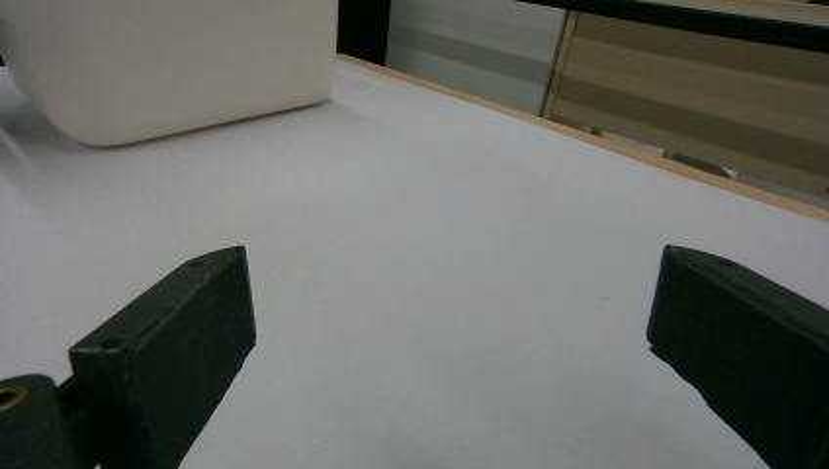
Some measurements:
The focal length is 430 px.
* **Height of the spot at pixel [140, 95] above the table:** 4.0 centimeters
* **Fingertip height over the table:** 7.7 centimeters
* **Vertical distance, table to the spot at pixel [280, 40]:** 7.0 centimeters
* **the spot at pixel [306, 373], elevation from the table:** 0.0 centimeters
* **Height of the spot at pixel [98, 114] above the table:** 3.0 centimeters
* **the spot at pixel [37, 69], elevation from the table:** 5.7 centimeters
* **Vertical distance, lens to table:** 14.6 centimeters
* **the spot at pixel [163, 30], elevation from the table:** 8.3 centimeters
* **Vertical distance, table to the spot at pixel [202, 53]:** 6.6 centimeters
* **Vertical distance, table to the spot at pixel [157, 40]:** 7.7 centimeters
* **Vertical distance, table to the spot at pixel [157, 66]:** 5.9 centimeters
